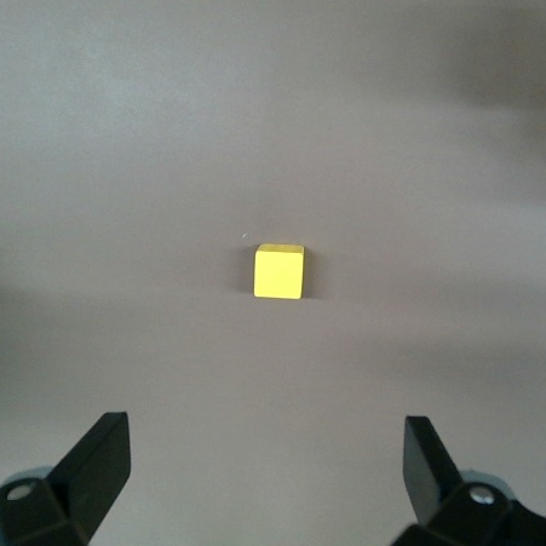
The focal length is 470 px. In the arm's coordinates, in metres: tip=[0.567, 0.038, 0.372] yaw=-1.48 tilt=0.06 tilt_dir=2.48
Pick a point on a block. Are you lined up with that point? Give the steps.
Block: pixel (277, 271)
Spot straight below the gripper: (302, 264)
Offset right in the image ~ -0.025 m
Offset up in the image ~ -0.008 m
Image right, in the arm's axes = (cos(yaw), sin(yaw)) = (cos(-1.48), sin(-1.48)) = (0.091, -0.996)
Image up, in the arm's axes = (-sin(yaw), cos(yaw)) = (0.996, 0.091)
Move = offset right * image right + offset up * image up = -0.025 * (0.091, -0.996) + (-0.008) * (0.996, 0.091) = (-0.010, 0.024) m
New position = tip + move = (0.567, 0.038) + (-0.010, 0.024) = (0.557, 0.062) m
Distance to move = sqrt((-0.010)**2 + 0.024**2) = 0.026 m
Lined up (within 0.02 m)? 0.026 >= 0.02, so no
